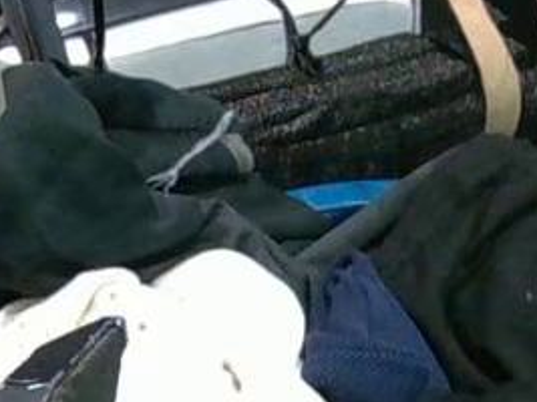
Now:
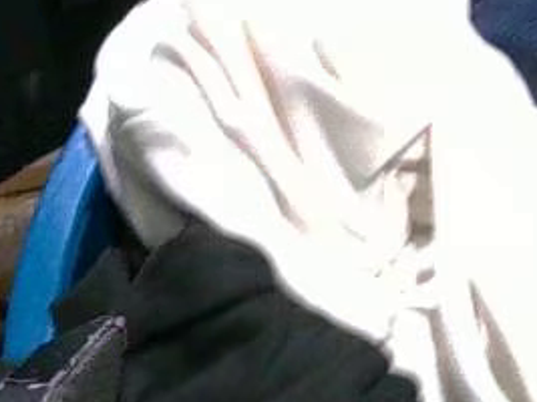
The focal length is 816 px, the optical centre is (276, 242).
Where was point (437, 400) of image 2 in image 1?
out of view
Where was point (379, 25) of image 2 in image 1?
[207, 376]
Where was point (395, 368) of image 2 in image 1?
out of view
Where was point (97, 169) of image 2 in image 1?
out of view
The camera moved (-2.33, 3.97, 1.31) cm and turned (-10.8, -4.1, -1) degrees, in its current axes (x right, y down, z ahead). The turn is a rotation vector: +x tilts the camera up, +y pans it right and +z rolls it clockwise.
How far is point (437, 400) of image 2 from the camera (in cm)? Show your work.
In image 1: out of view, so can't triangulate
Depth ≈ 13.6 cm
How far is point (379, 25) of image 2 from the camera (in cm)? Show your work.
In image 1: (207, 376)
Lens distortion: small
With the camera's turn undone = (207, 376) rotated by (10.8, 4.1, 1) degrees = (265, 220)
Disparity in y = 220 − 25 = 195 px
Pixels from centre = 220 − 242 = -22 px
Depth = (focal length × move down − pixels from centre × move ahead) ÷ disparity = (816 × 3.97 − (-22) × 1.31) ÷ 195 = (3239.52 − (-28.82)) ÷ 195 = 3268.34 ÷ 195 = 16.8 cm
